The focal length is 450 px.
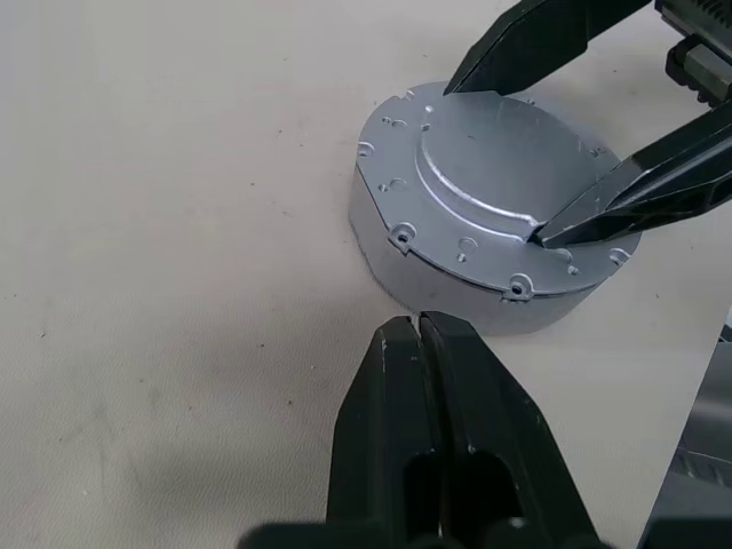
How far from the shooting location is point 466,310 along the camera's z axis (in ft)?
0.429

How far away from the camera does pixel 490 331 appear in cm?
14.2

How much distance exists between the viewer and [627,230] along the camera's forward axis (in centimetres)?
12.3

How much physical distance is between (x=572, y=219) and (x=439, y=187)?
37mm

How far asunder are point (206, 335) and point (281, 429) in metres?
0.037

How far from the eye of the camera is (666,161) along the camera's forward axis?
0.105 m

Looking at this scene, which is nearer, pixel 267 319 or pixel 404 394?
pixel 404 394

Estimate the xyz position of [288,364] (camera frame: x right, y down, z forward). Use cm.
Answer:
(-2.3, 2.6, 13.3)

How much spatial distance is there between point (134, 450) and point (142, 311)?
0.041m

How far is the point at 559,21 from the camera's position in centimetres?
14.9

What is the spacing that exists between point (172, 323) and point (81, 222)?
5.1cm

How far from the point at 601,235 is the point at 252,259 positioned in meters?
0.106

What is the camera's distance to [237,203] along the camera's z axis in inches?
6.40

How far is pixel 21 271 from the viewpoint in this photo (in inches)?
5.44

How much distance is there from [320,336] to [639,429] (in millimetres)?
101

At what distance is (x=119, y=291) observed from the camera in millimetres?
139

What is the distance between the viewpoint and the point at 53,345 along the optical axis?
0.127 m

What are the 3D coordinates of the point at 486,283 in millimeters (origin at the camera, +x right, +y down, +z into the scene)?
(31, 2, 120)

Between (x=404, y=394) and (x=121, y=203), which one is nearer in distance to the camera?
(x=404, y=394)

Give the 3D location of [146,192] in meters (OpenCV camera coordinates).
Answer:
(-0.078, -0.030, 0.160)

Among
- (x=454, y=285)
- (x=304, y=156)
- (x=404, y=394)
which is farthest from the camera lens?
(x=304, y=156)

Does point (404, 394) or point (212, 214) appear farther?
point (212, 214)

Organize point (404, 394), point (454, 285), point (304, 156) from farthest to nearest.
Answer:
point (304, 156)
point (454, 285)
point (404, 394)
